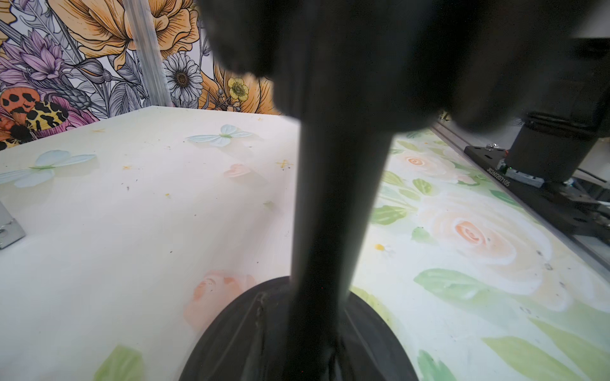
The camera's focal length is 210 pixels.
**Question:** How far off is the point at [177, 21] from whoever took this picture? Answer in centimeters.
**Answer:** About 55.0 centimeters from the camera.

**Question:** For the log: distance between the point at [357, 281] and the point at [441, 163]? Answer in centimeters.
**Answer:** I get 27.2 centimeters.

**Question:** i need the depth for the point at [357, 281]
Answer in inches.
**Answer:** Estimated at 6.2 inches.

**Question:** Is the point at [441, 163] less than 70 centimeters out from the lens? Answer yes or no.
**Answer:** yes

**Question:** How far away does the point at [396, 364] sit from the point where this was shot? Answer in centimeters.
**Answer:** It's roughly 11.0 centimeters from the lens.

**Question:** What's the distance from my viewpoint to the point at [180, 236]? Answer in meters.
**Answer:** 0.189 meters from the camera.

